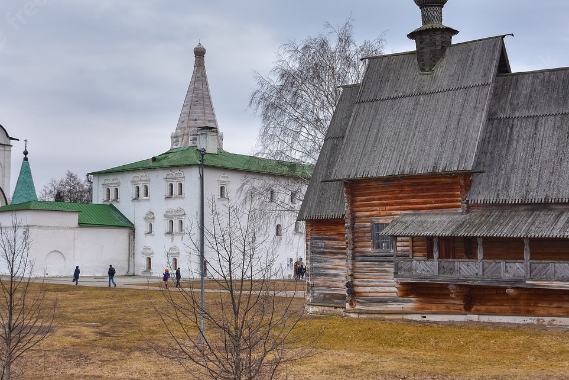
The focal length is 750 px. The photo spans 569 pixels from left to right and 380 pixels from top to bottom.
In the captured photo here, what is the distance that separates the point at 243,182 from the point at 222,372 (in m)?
30.6

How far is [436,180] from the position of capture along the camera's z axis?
21.8 m

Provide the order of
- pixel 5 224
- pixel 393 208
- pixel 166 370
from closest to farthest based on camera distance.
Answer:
pixel 166 370 < pixel 393 208 < pixel 5 224

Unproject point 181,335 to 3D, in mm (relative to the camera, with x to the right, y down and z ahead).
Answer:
(-2619, 3651, 18786)

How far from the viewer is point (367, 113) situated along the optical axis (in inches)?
944

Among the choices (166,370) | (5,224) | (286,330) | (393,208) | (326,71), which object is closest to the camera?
(166,370)

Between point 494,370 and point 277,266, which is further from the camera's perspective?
point 277,266

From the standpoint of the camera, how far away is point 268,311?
75.2ft

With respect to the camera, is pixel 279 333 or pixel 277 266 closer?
pixel 279 333

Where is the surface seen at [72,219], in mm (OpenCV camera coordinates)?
(-12429, 1751, 43144)

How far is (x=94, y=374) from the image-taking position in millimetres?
13609

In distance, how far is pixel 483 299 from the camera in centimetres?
2105

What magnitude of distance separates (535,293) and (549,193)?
2685 millimetres

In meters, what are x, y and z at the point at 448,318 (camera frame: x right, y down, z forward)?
(4.52, 3.56, 21.15)

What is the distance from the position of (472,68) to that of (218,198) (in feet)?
74.0

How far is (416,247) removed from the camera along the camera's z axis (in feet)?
72.8

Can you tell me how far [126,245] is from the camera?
46056mm

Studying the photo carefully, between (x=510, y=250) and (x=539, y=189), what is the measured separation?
2.18 metres

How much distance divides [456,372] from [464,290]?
7141mm

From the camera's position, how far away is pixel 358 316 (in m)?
22.6

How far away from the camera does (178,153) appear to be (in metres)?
44.4

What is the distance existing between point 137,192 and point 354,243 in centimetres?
2499

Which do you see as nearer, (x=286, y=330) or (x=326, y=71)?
(x=286, y=330)
